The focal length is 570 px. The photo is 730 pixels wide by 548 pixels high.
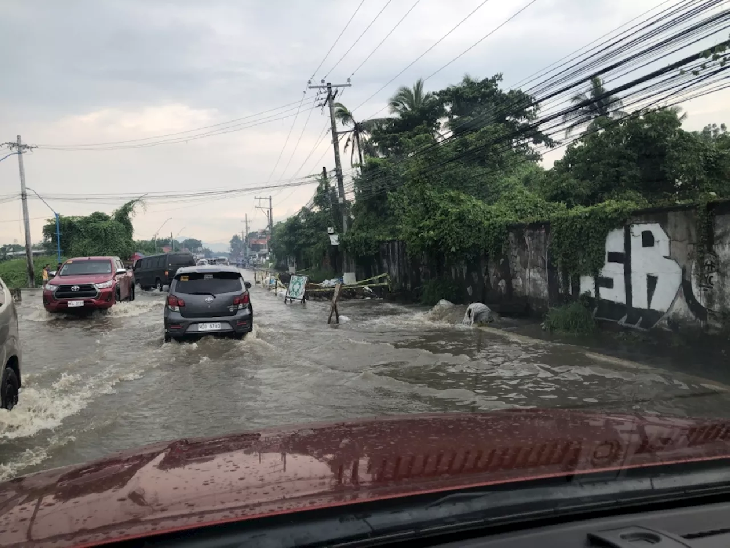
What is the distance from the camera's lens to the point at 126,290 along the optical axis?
1920 cm

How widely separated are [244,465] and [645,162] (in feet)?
66.9

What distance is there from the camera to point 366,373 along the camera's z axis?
8461mm

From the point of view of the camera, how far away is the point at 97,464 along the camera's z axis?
99.0 inches

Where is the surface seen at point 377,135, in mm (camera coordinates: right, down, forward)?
(767, -8297, 33938)

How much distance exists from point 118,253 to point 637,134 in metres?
38.0

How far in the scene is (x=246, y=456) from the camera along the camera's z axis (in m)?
2.40

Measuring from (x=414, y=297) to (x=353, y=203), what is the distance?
14.3m

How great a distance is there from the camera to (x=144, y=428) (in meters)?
6.16

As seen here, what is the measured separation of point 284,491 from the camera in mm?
1842

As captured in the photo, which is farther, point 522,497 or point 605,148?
point 605,148

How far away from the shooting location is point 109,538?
153cm

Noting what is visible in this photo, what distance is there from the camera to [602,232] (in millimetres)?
11156

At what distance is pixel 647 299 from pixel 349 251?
19.5 meters

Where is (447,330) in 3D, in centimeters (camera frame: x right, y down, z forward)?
(190, 129, 1308)

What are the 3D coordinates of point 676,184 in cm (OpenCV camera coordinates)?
(1039, -299, 1894)

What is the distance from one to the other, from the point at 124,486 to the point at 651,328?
1000 centimetres

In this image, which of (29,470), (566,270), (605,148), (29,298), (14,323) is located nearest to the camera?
(29,470)

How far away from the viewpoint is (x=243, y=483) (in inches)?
77.0

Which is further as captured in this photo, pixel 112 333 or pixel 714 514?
pixel 112 333

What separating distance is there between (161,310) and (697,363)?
15.2 meters

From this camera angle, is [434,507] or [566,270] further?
[566,270]

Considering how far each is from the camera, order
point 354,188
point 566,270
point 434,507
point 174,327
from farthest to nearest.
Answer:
point 354,188 → point 566,270 → point 174,327 → point 434,507
